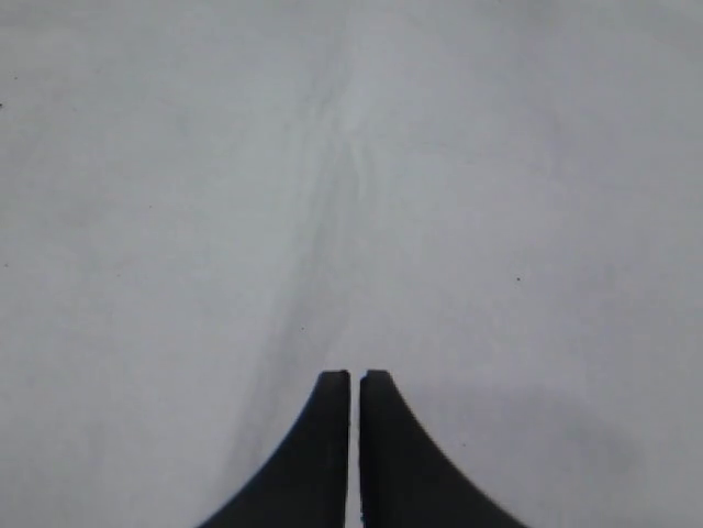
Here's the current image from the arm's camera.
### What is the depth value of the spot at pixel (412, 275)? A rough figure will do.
Around 237 mm.

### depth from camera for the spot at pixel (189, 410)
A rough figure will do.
Around 191 mm.

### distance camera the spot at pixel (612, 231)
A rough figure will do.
Around 266 mm.

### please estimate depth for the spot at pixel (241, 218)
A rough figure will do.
Around 244 mm.

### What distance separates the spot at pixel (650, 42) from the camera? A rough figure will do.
Around 374 mm.

